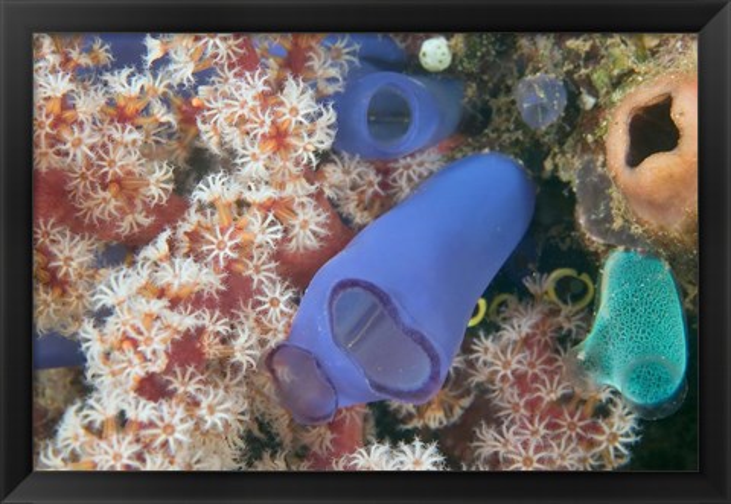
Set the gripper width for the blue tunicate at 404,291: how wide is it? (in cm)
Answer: 1.7 cm.
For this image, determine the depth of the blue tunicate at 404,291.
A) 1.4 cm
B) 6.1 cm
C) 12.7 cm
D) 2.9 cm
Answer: C
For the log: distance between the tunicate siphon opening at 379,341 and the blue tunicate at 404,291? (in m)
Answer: 0.006 m.
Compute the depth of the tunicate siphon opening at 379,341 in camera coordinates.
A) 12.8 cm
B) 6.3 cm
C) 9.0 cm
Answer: A
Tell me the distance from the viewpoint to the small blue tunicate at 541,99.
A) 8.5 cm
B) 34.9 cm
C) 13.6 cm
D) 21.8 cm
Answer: C
